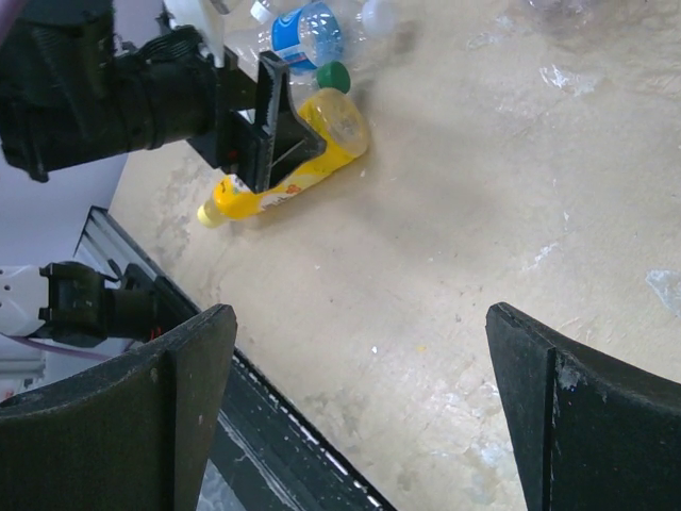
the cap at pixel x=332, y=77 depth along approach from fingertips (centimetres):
32
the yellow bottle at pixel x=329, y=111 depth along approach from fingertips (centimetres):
27
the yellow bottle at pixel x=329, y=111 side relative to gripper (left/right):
left
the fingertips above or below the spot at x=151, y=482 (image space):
above
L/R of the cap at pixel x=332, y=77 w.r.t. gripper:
left
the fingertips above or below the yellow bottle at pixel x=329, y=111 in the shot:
below
